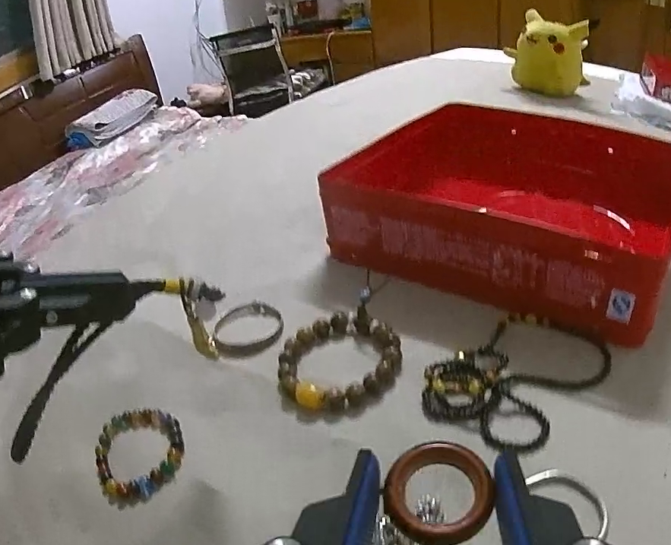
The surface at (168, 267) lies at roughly four hundred four millimetres from the camera.
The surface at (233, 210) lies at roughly four hundred seventy-seven millimetres from the camera.
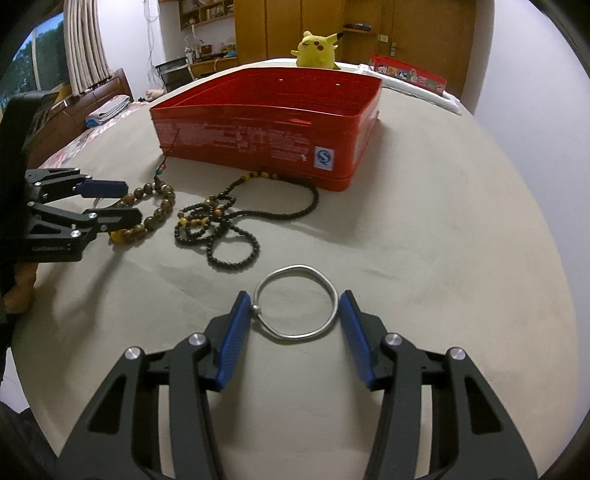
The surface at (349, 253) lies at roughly one hundred forty-six millimetres from the camera.
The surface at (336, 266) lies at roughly one hundred thirty-nine millimetres from the camera.
